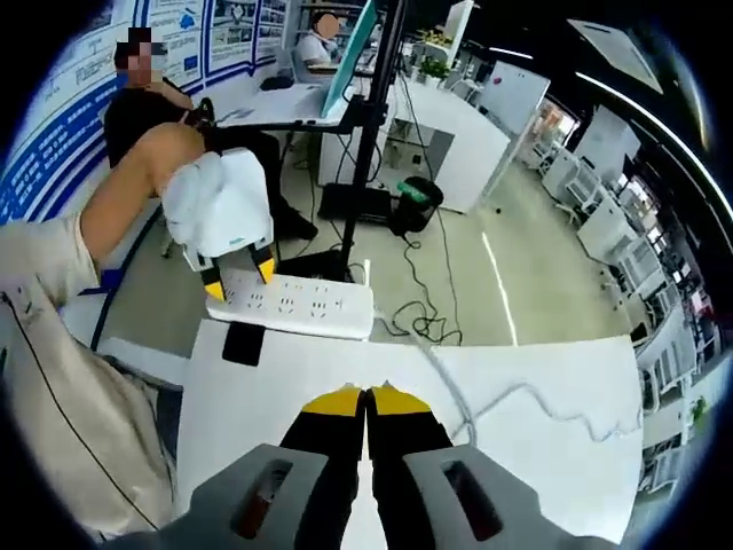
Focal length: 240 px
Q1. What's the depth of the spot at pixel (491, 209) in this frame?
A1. 2.003 metres.

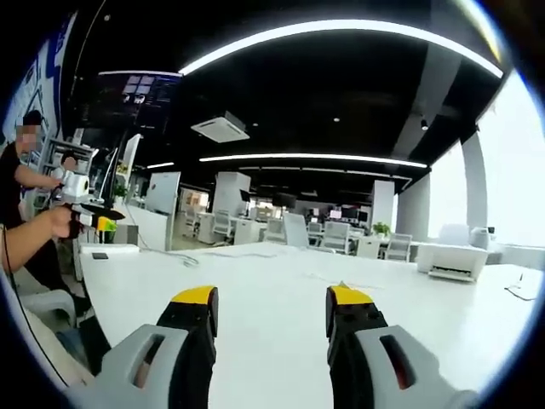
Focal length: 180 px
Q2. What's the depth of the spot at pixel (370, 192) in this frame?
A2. 4.942 metres.

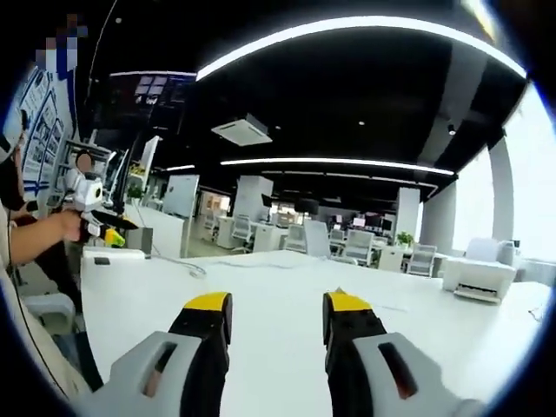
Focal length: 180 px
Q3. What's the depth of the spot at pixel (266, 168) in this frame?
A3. 3.834 metres.

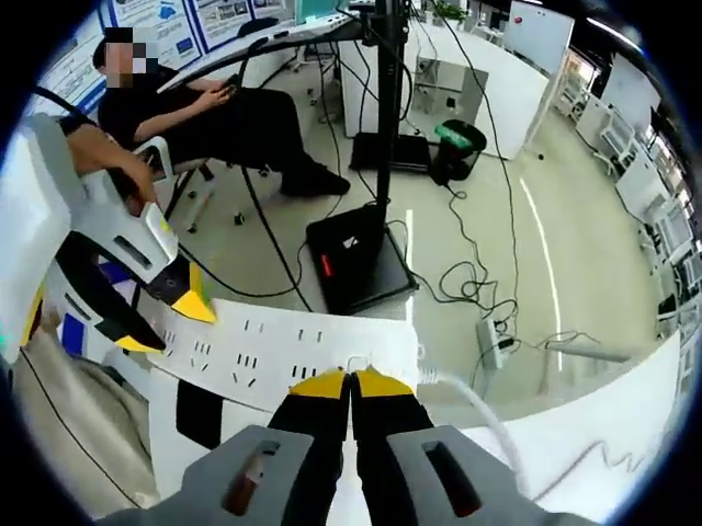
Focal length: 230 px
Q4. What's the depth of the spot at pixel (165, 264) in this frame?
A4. 0.089 metres.

